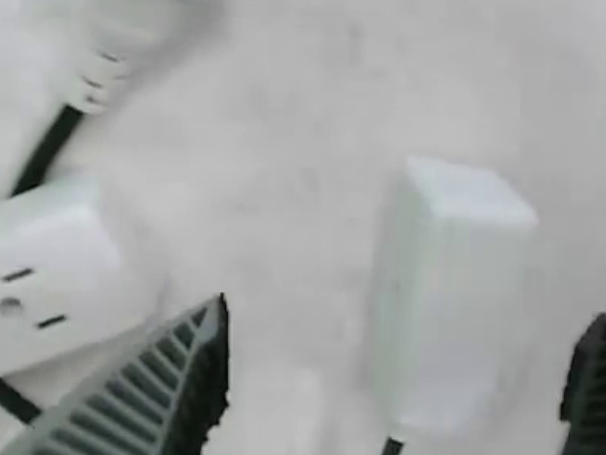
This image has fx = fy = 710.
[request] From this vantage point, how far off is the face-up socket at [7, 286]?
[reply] 12.3 cm.
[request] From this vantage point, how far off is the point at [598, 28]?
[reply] 12.7 cm.
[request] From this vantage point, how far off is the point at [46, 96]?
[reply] 12.7 cm.
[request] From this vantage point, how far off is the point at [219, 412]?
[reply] 11.9 cm.
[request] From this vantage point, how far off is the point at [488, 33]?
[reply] 12.6 cm.
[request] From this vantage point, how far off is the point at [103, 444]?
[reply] 9.4 cm.
